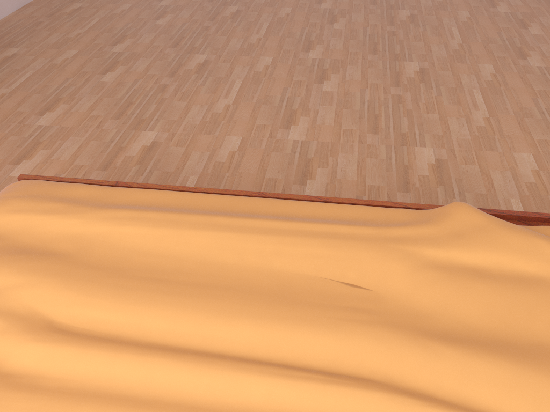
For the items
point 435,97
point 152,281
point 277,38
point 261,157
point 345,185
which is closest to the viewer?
point 152,281

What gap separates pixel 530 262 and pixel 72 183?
3.63 feet

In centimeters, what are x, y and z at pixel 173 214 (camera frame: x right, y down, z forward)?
(-23, 2, 110)

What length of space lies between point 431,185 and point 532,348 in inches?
37.0

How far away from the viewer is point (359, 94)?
223 centimetres

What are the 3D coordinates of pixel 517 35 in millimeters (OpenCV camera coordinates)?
(1383, -976, 2717)

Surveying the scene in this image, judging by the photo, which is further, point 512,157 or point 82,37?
point 82,37

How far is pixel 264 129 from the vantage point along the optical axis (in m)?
2.02

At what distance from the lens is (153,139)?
198 centimetres

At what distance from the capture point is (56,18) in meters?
3.17

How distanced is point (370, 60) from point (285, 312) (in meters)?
1.97

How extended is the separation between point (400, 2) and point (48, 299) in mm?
3041

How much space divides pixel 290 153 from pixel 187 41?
132 cm

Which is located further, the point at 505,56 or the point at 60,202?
the point at 505,56

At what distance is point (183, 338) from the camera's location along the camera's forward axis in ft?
2.79

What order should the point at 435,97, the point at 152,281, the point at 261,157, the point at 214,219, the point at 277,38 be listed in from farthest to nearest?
the point at 277,38 > the point at 435,97 > the point at 261,157 > the point at 214,219 > the point at 152,281

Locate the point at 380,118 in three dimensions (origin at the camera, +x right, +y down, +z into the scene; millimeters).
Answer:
(456, -380, 2059)

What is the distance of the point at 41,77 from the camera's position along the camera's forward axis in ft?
8.13

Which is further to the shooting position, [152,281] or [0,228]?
[0,228]

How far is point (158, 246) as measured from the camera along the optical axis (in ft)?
3.41

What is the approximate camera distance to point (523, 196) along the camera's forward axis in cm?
163

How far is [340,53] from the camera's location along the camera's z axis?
2592mm

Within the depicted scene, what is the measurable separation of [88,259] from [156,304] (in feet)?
0.73
